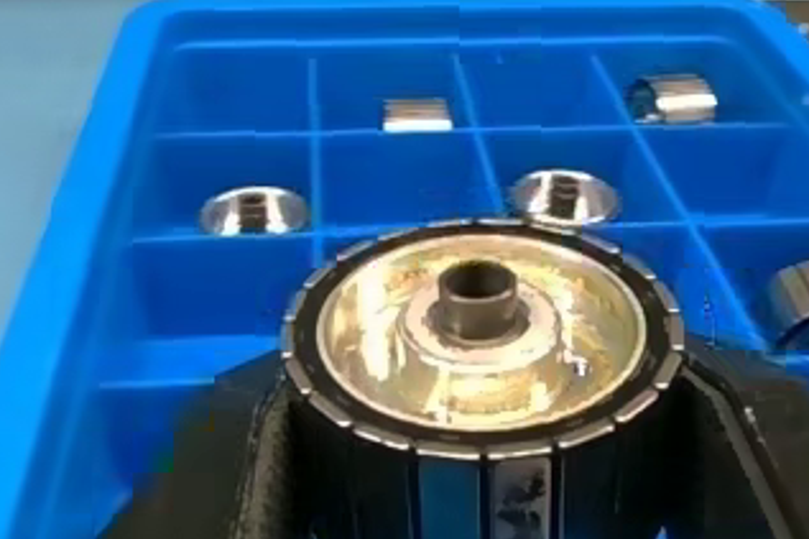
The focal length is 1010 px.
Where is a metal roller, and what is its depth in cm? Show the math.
Position in the image: (483, 369)
Edges: (301, 433), (668, 412)
Apparent size = √((668 - 301)² + (433 - 412)²) = 368 px
Physical size ≈ 3.0 cm
Depth = focal length × physical size / apparent size = 1010 × 3.0 / 368 = 8.2 cm
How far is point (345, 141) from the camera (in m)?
0.301
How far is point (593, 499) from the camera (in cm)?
8.0
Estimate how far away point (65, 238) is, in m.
0.234
